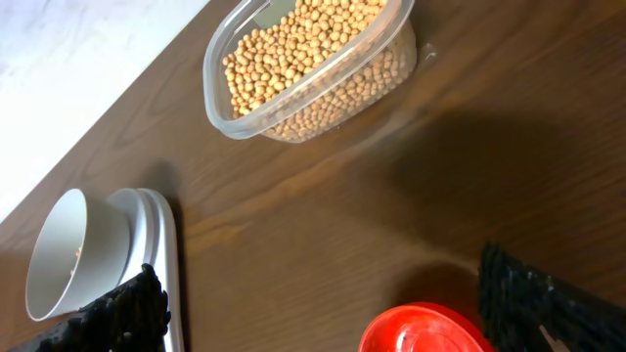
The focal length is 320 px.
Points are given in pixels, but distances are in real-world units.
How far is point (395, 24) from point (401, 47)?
3.0cm

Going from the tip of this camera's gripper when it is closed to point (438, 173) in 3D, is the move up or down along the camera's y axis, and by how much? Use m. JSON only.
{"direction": "up", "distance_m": 0.035}

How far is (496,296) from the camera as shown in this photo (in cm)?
7.8

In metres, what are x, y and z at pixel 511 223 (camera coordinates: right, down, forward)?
(0.106, 0.026, 0.166)

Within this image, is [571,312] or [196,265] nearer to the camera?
[571,312]

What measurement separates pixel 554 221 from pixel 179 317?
29.2 cm

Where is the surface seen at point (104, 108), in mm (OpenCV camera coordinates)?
(-367, -118, 562)

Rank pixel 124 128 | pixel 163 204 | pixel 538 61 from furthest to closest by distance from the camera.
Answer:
pixel 124 128, pixel 163 204, pixel 538 61

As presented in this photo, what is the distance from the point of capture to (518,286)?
74 mm

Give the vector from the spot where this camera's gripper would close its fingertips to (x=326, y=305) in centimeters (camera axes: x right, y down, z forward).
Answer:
(1.1, 5.4, 11.9)

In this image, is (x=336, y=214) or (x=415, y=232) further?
(x=336, y=214)

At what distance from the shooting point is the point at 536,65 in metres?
0.181

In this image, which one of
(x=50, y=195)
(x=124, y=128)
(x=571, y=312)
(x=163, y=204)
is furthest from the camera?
(x=50, y=195)

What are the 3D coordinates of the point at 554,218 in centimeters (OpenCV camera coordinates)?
(12.2, 2.2, 15.6)

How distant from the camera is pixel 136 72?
51.7 centimetres

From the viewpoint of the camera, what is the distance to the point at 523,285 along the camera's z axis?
0.239ft

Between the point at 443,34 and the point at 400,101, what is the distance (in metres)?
0.054

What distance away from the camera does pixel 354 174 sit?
23.0cm

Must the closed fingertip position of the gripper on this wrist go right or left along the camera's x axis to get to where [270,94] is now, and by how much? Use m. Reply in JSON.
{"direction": "left", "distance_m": 0.028}

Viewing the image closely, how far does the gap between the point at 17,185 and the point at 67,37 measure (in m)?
0.428

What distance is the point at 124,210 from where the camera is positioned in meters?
0.326

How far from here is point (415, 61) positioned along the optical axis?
0.217 m

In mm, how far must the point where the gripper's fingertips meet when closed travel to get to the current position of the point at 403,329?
92

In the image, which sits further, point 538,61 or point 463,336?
point 538,61

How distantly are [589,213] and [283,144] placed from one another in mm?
210

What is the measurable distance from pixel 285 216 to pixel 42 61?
47.7 cm

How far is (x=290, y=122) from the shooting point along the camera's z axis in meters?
0.225
